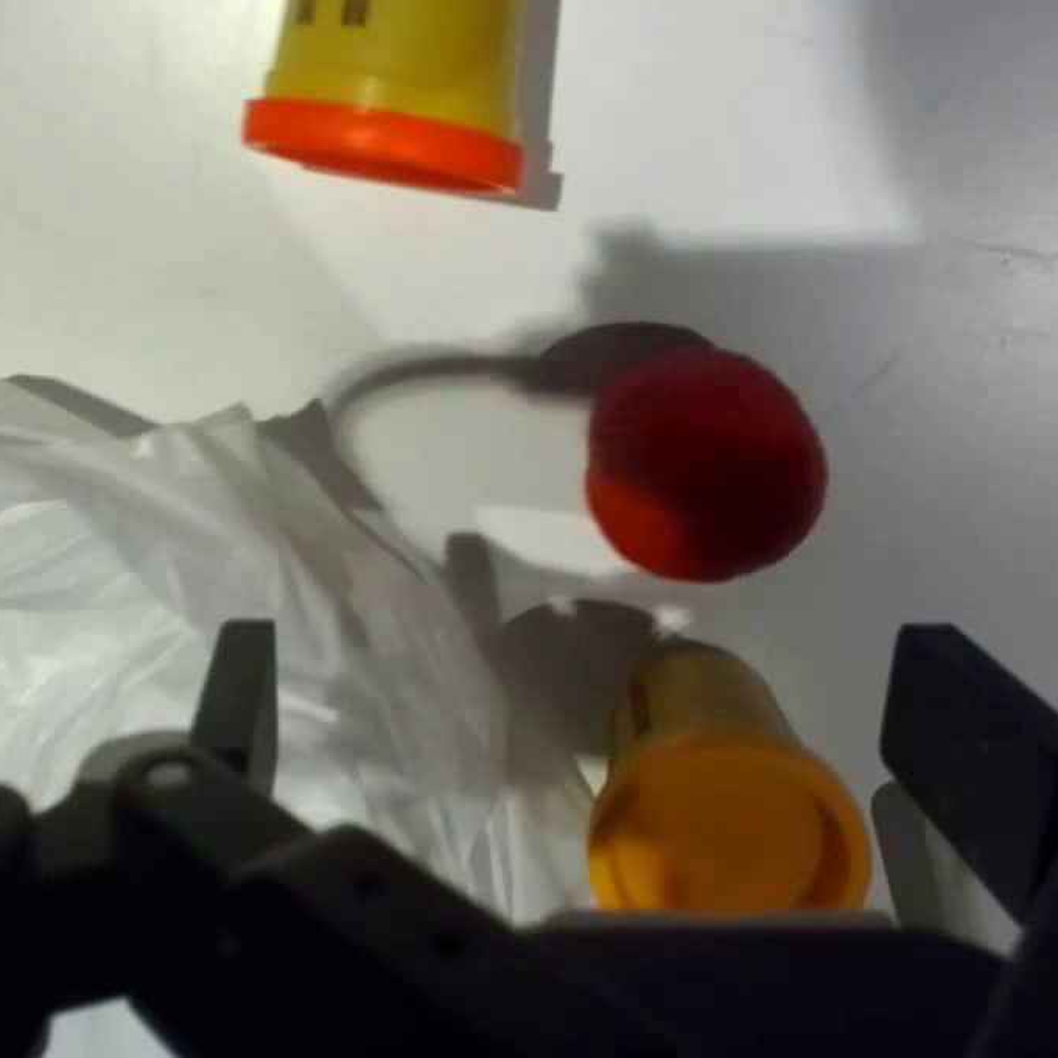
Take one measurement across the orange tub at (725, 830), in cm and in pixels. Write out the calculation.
True span ≈ 3.8 cm
Edge pixels: (606, 777), (839, 777)
Span in the image = 839 - 606 = 233 px
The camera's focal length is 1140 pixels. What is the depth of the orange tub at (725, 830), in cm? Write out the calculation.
Depth = focal length * true span / span in the image = 1140 * 3.8 / 233 = 18.6 cm
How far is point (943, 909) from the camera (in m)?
0.27
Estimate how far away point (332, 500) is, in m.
0.26
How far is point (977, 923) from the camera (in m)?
0.27
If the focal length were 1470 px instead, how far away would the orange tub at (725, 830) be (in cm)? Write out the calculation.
Depth = focal length * true span / span in the image = 1470 * 3.8 / 233 = 24.0 cm
